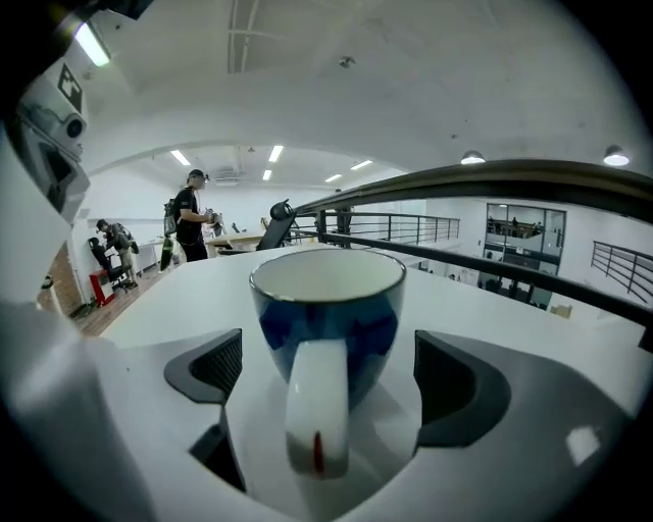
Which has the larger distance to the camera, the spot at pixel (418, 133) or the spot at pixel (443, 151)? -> spot at pixel (443, 151)
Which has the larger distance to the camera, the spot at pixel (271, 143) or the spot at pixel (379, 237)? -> spot at pixel (379, 237)
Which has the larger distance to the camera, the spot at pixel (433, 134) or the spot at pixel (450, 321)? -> spot at pixel (433, 134)
